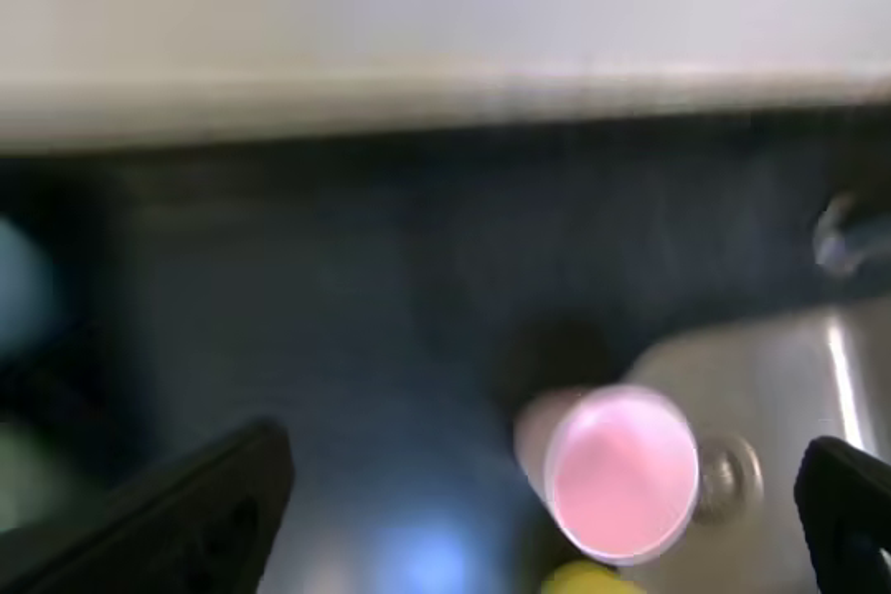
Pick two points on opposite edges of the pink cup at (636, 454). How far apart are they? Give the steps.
True span: about 7.8 cm
Edge pixels: (549, 504), (688, 425)
Span in pixels = sqrt((688 - 549)^2 + (504 - 425)^2) = 160 px
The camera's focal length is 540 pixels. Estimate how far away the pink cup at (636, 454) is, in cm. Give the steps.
Distance from the camera = focal length * true span / span in pixels = 540 * 7.8 / 160 = 26.3 cm
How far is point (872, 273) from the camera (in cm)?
42.0
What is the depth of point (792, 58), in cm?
34.8
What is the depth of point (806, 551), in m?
0.383
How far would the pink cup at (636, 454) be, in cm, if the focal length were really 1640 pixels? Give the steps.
Distance from the camera = focal length * true span / span in pixels = 1640 * 7.8 / 160 = 80.0 cm
